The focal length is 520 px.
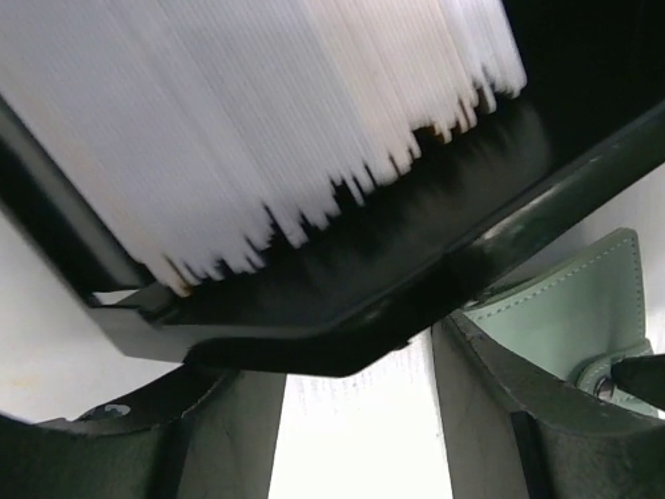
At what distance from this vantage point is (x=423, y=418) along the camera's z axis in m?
0.18

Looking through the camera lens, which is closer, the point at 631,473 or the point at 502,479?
the point at 631,473

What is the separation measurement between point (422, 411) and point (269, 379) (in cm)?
8.0

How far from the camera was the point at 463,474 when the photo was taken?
0.337ft

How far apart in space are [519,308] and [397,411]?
55 mm

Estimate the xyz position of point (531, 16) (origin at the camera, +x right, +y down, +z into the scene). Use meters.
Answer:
(0.053, -0.063, 0.137)

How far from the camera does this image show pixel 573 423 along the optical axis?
63mm

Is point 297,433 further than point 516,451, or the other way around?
point 297,433

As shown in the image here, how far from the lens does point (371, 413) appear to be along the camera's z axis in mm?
175

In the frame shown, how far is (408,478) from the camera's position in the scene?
0.19 meters

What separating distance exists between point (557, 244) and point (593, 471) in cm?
13.6

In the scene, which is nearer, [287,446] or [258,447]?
[258,447]

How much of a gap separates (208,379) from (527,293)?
4.62 inches

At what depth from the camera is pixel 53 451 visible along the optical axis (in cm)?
4.4

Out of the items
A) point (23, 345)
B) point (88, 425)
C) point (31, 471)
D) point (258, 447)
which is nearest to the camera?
point (31, 471)

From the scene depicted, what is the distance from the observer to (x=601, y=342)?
182mm

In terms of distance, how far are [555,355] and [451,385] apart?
8.0 centimetres

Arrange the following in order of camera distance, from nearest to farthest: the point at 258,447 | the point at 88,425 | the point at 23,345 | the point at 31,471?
1. the point at 31,471
2. the point at 88,425
3. the point at 258,447
4. the point at 23,345

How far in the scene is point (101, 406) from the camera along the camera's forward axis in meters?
0.08

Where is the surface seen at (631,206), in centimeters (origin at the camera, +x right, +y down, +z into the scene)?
(10.2, -1.4, 17.2)

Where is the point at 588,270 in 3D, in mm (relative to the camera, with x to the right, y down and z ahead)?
(86, 7, 172)

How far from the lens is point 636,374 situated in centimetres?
17.2
